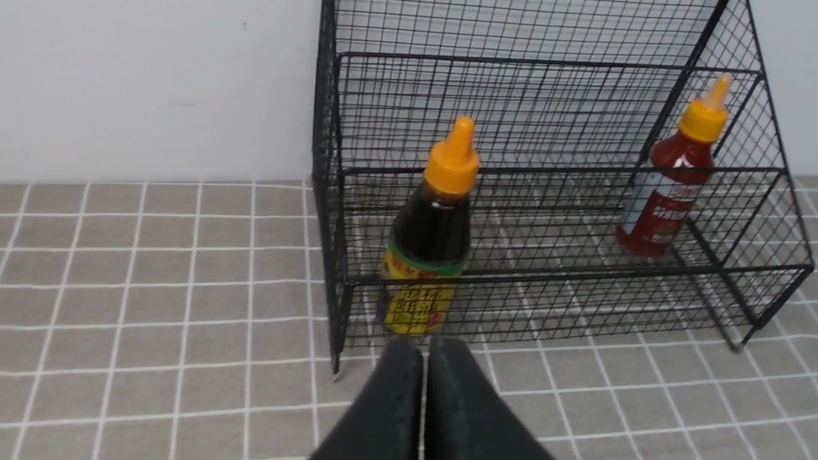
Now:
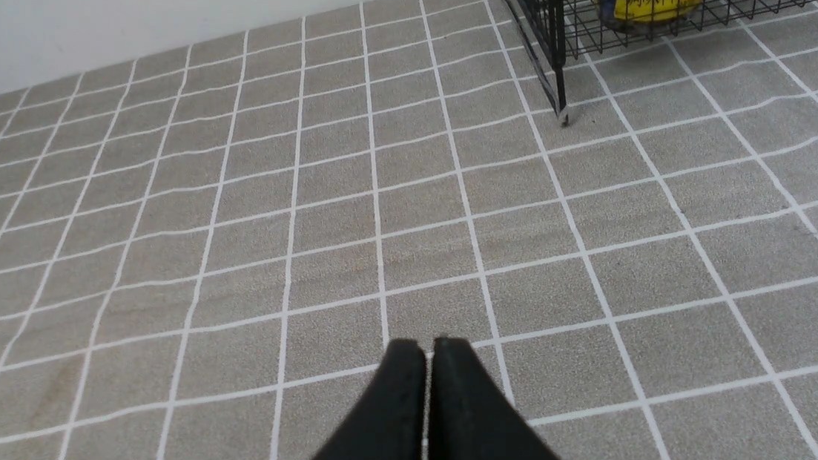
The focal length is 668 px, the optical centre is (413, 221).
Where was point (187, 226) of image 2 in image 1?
[3, 418]
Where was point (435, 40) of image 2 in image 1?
[257, 250]
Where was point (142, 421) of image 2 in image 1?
out of view
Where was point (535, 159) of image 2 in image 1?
[307, 409]
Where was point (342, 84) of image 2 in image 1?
[167, 279]
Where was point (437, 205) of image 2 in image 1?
[224, 442]
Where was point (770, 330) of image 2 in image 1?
out of view
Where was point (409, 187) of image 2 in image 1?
[205, 417]
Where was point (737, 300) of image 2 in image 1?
out of view
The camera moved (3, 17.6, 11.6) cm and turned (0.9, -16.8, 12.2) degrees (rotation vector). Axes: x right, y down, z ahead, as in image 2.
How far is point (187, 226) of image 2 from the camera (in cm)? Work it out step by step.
In image 1: (3, 418)
Lens distortion: small
With the camera's turn undone = (3, 418) rotated by (-0.9, 16.8, -12.2) degrees = (279, 461)
Parallax in y = 461 - 226 = 235 px
Pixels from centre = 461 - 221 = 240 px
Depth = (focal length × move down - pixels from centre × move ahead) / parallax = (668 × 17.6 - 240 × 11.6) / 235 = (11756.8 - 2784) / 235 = 8972.8 / 235 = 38.2 cm
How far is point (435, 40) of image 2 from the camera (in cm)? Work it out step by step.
In image 1: (257, 250)
Lens distortion: small
With the camera's turn undone = (257, 250) rotated by (-0.9, 16.8, -12.2) degrees = (465, 271)
Parallax in y = 271 - 40 = 231 px
Pixels from centre = 271 - 221 = 50 px
Depth = (focal length × move down - pixels from centre × move ahead) / parallax = (668 × 17.6 - 50 × 11.6) / 231 = (11756.8 - 580) / 231 = 11176.8 / 231 = 48.4 cm
